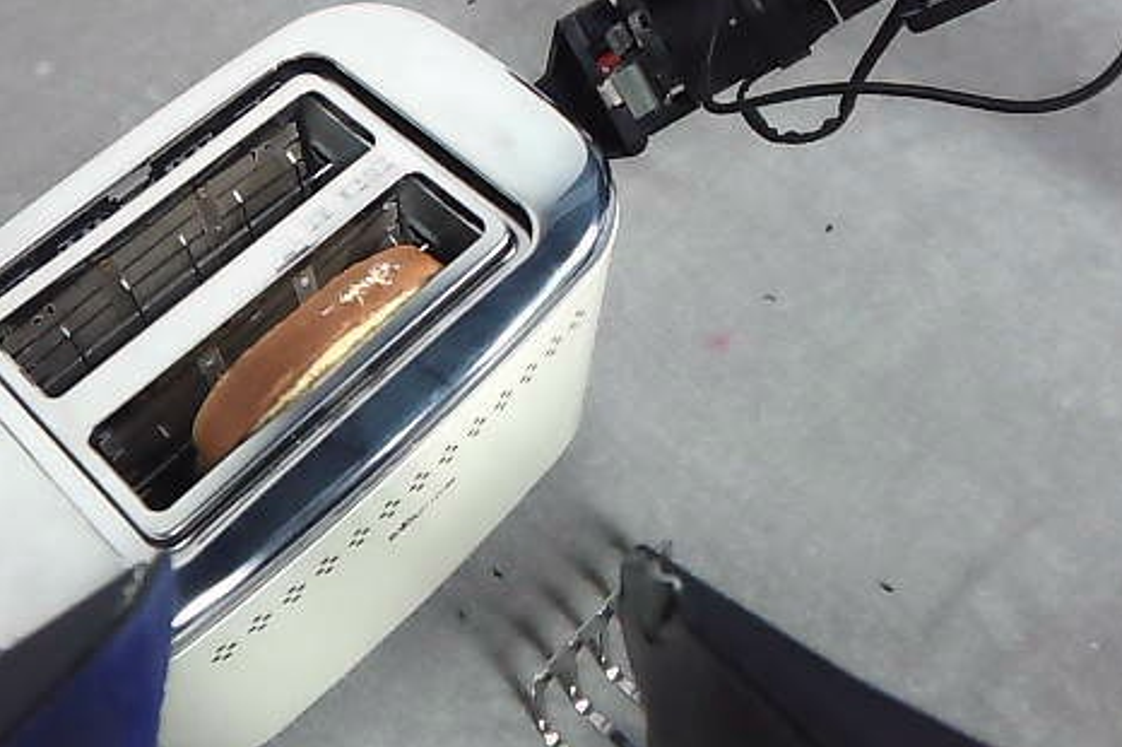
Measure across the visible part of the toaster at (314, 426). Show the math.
True span ≈ 21.4 cm
Endpoints: (82, 166), (446, 574)
Apparent span = √((446 - 82)² + (574 - 166)²) = 547 px
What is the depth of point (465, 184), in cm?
37.6
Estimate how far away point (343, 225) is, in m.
0.364
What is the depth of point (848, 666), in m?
0.460
